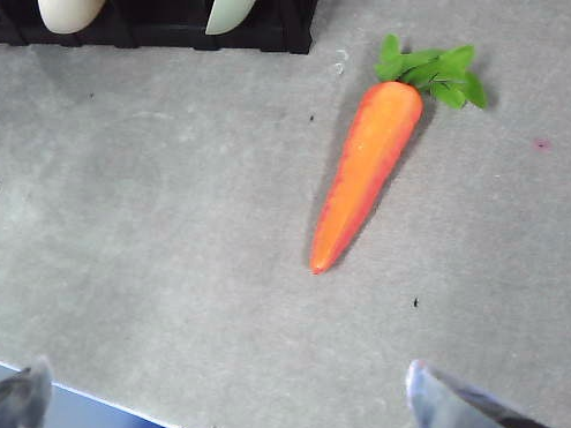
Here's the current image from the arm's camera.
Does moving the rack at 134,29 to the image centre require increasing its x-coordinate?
yes
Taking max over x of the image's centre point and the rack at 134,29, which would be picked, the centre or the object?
the centre
